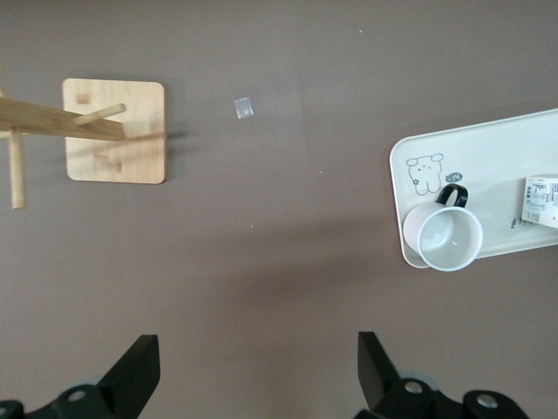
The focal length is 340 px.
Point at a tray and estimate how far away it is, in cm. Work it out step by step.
Position in the image: (489, 157)
Endpoints: (469, 125), (493, 255)
Size in the image = √((493 − 469)² + (255 − 125)²) = 132 px
Real size ≈ 22.1 cm
Distance = focal length × real size ÷ size in the image = 340 × 22.1 ÷ 132 = 56.9 cm
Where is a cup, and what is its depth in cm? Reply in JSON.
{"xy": [445, 233], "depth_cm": 56.6}
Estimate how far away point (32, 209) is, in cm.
57.1
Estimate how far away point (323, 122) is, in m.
0.541
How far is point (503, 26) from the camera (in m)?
0.514
